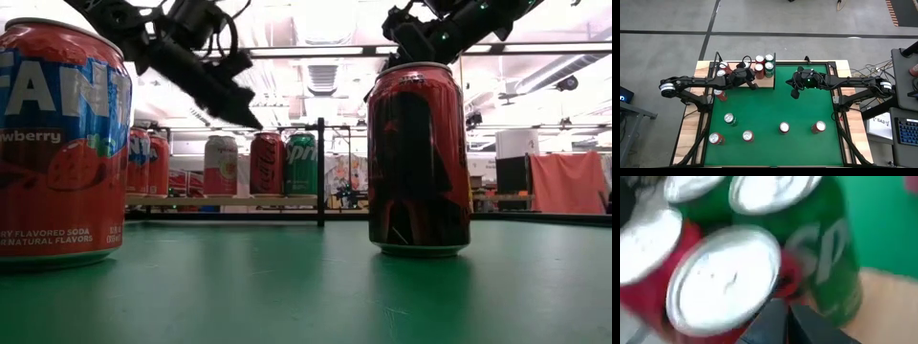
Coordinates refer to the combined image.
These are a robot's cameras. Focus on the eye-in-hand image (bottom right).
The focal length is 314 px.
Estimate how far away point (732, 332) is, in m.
0.119
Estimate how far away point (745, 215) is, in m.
0.162
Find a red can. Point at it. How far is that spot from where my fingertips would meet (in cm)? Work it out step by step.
Where the fingertips would meet: at (786, 312), depth ≈ 11.0 cm
Red can: at (721, 285), depth ≈ 13.2 cm
Forward = object depth - fingertip depth = 13.2 - 11.0 = 2.2 cm
Right of the fingertips ≈ -2.5 cm
Down from the fingertips ≈ -0.7 cm
Straight-line distance = sqrt(forward^2 + right^2 + down^2) = sqrt(2.2^2 + (-2.5)^2 + (-0.7)^2) = 3.4 cm
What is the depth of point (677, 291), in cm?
14.0
